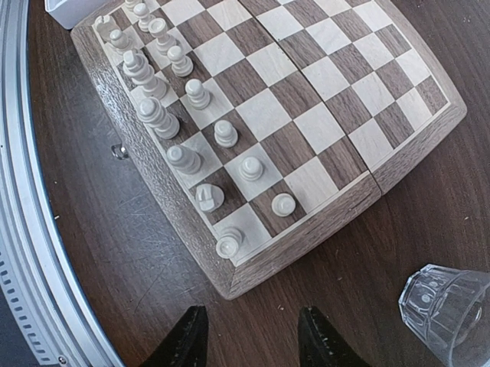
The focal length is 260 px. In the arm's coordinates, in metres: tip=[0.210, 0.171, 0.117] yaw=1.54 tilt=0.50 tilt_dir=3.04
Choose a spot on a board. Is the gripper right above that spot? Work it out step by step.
Board: pixel (334, 95)
Going straight down, the gripper lands at: (248, 269)
Error right in the image ~ 0.068 m
Error up in the image ~ 0.126 m
Image right, in the arm's axes = (cos(yaw), sin(yaw)) = (cos(1.54), sin(1.54)) = (0.031, 1.000)
Image up, in the arm's axes = (-sin(yaw), cos(yaw)) = (-1.000, 0.031)
Move = error right * image right + error up * image up = 0.068 * (0.031, 1.000) + 0.126 * (-1.000, 0.031) = (-0.124, 0.072) m
New position = tip + move = (0.210, 0.171) + (-0.124, 0.072) = (0.086, 0.243) m
Length of the move = sqrt((-0.124)**2 + 0.072**2) = 0.143 m
Lined up (within 0.02 m)? 0.143 >= 0.02, so no
